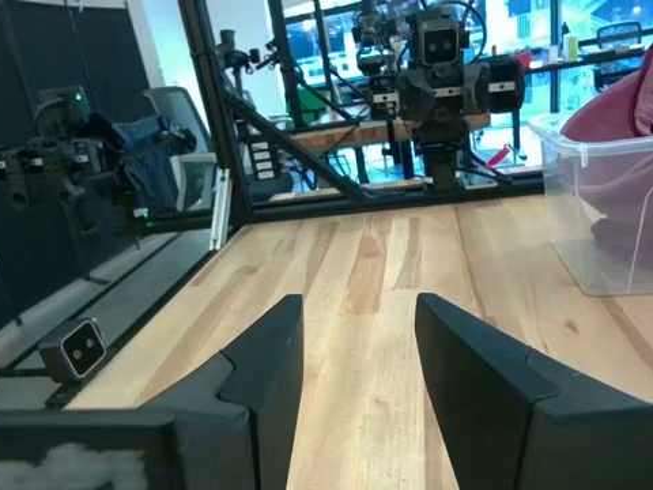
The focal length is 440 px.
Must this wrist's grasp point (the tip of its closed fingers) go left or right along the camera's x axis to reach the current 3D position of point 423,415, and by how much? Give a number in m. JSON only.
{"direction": "right", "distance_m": 0.059}

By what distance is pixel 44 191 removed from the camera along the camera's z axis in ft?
2.239

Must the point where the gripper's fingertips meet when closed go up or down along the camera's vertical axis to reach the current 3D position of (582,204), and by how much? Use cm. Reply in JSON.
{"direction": "up", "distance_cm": 5.4}

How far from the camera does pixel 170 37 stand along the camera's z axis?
11.721 ft

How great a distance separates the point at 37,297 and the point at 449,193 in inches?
108.47

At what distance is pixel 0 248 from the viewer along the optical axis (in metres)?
2.433

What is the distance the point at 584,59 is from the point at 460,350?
14.425ft

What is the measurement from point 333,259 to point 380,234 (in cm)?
9.2

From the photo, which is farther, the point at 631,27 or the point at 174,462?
the point at 631,27

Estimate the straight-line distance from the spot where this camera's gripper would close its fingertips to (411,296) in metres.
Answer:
0.378

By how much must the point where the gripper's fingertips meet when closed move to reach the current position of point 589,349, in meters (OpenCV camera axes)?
(0.200, 0.065, 0.242)

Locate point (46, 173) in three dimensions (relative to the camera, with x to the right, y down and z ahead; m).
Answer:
(-0.427, -0.109, 0.674)

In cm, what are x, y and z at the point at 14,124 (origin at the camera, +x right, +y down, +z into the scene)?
(-180.5, -69.6, 254.4)

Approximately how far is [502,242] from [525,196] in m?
0.186

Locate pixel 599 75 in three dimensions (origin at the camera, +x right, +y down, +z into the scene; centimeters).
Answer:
(227.9, -141.3, 365.0)

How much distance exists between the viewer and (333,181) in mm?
765

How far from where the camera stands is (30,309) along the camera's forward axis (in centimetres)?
259.8

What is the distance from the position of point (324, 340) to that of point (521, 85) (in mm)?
380

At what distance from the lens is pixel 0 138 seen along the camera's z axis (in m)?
2.461

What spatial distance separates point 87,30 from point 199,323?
11.198ft

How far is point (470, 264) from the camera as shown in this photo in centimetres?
51.9

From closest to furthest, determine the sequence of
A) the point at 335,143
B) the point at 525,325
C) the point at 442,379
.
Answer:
the point at 442,379 < the point at 525,325 < the point at 335,143

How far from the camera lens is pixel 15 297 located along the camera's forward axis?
2510 mm

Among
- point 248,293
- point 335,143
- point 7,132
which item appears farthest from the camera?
point 7,132

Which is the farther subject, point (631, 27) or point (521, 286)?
point (631, 27)

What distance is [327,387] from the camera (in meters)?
0.366

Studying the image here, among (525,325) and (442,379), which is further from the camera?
(525,325)
